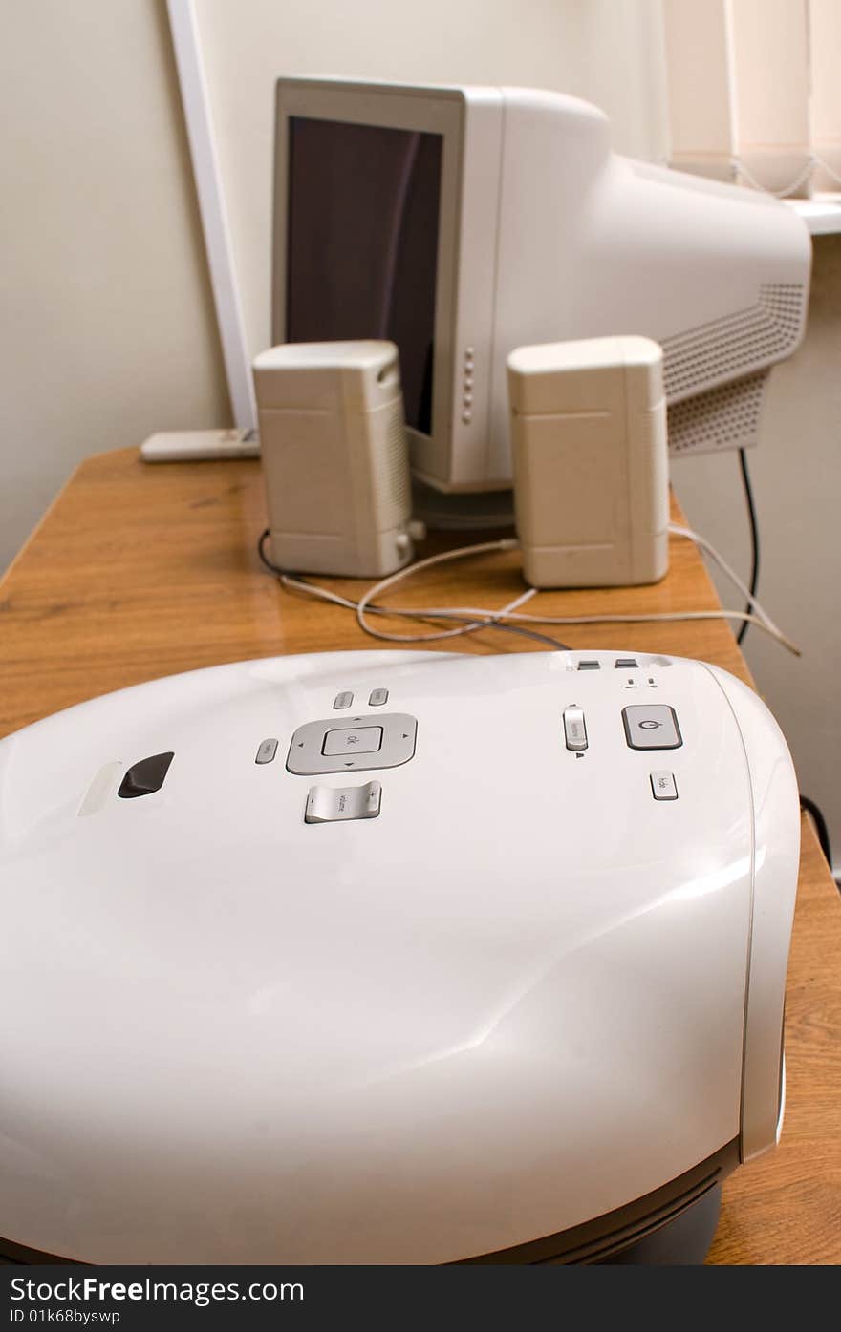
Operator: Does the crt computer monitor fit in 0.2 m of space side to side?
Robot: no
